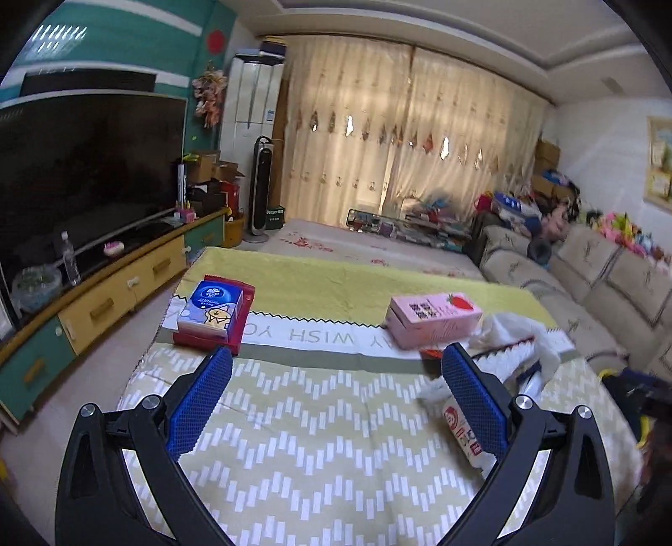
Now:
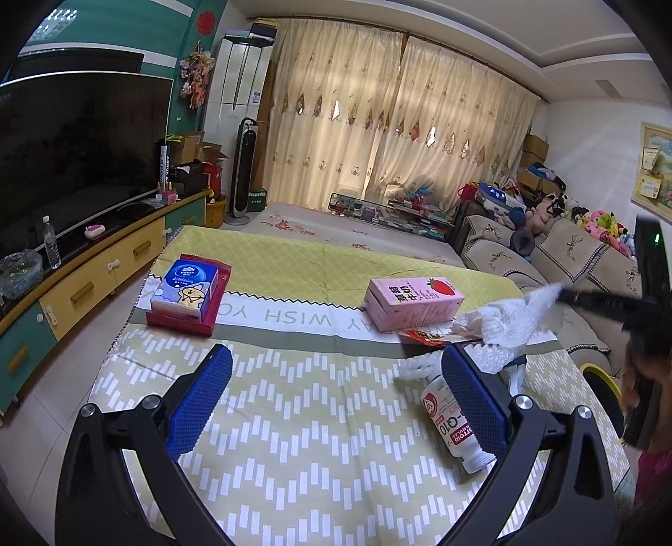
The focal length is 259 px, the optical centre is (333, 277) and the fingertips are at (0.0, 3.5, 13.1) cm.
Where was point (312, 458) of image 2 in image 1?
[337, 471]
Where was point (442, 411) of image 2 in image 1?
[463, 424]
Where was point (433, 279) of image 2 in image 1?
[452, 295]
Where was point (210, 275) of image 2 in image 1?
[235, 296]
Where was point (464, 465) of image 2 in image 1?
[482, 475]
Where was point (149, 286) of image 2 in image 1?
[174, 307]
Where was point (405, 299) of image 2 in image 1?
[426, 316]
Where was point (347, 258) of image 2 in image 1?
[367, 276]
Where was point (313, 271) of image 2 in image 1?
[334, 290]
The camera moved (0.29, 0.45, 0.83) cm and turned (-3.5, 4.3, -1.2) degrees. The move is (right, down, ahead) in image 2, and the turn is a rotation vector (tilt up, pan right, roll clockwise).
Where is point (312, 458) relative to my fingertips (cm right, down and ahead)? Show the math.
Match in image 1: (337, 471)
Lens distortion: too large to triangulate
Depth by eye: about 14.2 cm
Right of the camera: about -1.4 cm
Down from the camera: about 12.2 cm
Offset = (right, down, depth) - fingertips = (-1.4, 12.2, 14.2) - (0.0, 3.5, 13.1) = (-1.4, 8.7, 1.1) cm
Between the fingers? no
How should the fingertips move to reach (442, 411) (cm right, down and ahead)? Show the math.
Match in image 1: (463, 424)
Lens distortion: too large to triangulate
Depth by eye: about 16.4 cm
Right of the camera: about 8.3 cm
Down from the camera: about 10.2 cm
Offset = (right, down, depth) - fingertips = (8.3, 10.2, 16.4) - (0.0, 3.5, 13.1) = (8.3, 6.7, 3.3) cm
Between the fingers? no
